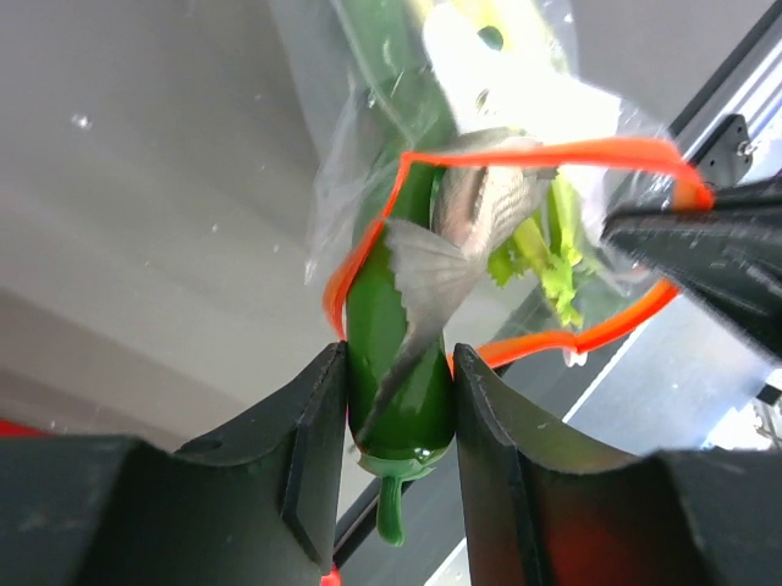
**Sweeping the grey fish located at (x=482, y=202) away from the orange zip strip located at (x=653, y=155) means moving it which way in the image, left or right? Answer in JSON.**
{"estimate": "left"}

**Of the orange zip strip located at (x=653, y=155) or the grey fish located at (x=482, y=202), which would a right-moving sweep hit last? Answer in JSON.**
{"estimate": "the orange zip strip"}

